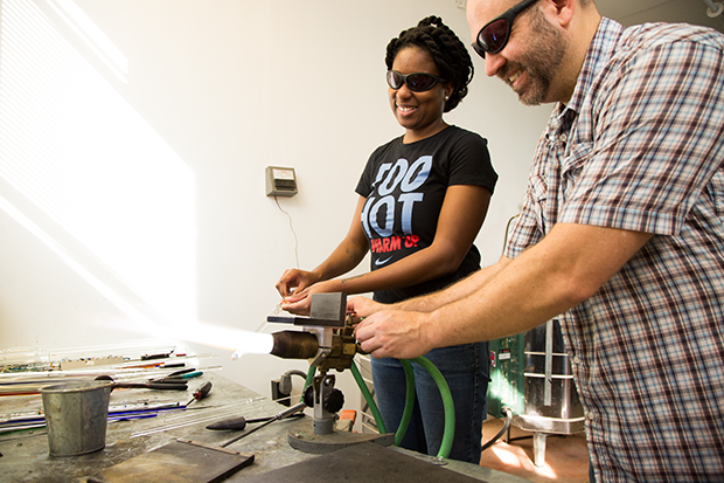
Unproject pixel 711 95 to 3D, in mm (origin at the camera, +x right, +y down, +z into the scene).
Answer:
(458, -191, 586)

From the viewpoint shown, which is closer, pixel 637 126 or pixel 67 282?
pixel 637 126

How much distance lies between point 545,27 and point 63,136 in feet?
7.35

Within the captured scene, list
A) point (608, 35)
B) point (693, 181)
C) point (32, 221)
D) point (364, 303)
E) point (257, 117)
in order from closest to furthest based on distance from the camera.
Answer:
point (693, 181) < point (608, 35) < point (364, 303) < point (32, 221) < point (257, 117)

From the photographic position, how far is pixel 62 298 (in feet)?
6.98

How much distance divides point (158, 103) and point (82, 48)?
16.1 inches

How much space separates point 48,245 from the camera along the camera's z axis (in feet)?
6.93

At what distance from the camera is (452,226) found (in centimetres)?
124

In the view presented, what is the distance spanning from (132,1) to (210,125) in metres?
0.72

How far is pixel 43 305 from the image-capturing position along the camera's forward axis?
209cm

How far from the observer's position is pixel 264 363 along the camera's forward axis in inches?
101

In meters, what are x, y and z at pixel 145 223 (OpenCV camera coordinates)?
(-1.12, -0.09, 2.32)

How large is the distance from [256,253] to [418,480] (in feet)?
6.72

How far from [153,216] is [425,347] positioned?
1.97 meters

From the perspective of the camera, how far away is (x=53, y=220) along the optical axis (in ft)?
6.96

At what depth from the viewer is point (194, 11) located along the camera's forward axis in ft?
8.18

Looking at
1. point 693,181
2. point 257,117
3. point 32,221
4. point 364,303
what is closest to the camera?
point 693,181

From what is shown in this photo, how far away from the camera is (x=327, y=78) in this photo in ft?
9.53

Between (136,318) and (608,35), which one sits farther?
(136,318)

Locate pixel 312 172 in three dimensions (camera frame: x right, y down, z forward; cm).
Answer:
(-31, -43, 282)

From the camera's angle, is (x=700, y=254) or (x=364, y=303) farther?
(x=364, y=303)

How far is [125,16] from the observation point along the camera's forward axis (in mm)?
2322

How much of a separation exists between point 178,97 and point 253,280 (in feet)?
3.56
